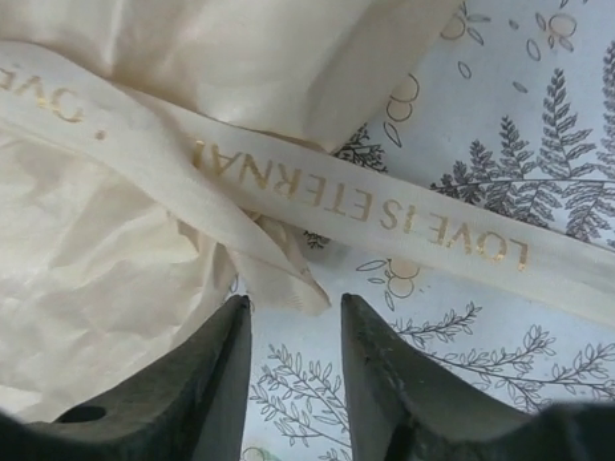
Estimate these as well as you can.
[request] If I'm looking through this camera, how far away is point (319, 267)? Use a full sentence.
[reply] Point (319, 267) is at a depth of 0.204 m.
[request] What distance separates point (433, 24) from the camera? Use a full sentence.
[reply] The camera is separated from point (433, 24) by 0.183 m.
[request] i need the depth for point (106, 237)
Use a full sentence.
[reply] Measured from the camera, point (106, 237) is 0.178 m away.
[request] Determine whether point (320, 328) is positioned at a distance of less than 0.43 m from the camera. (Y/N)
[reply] Y
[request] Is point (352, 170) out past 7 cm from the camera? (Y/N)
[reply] Y
